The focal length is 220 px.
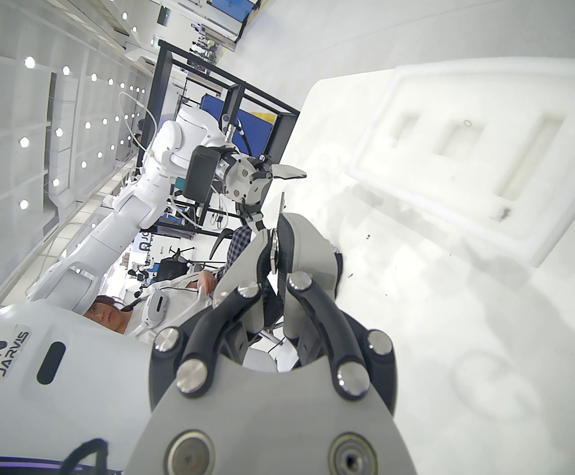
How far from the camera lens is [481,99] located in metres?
0.251

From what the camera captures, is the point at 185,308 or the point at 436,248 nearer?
the point at 436,248

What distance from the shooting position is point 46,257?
11.543ft

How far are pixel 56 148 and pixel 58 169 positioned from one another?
38.8 cm

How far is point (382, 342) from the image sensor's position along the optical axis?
0.228 feet

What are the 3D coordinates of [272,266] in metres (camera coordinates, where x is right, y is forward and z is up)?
(-0.005, 0.118, -0.021)

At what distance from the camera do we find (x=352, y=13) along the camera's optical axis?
156.4cm

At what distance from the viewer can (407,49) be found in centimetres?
109.4

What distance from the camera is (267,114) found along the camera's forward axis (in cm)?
250.0

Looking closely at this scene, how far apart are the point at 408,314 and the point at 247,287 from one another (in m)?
0.322

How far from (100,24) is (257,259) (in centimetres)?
615.6

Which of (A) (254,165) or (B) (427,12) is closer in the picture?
(A) (254,165)

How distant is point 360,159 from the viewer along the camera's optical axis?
0.399 m

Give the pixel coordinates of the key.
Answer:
[282, 208]

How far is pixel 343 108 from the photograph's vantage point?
0.521m

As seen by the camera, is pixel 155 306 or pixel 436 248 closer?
pixel 436 248

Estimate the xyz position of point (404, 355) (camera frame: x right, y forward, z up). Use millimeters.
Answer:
(180, 302, -188)

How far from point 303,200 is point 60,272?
583mm
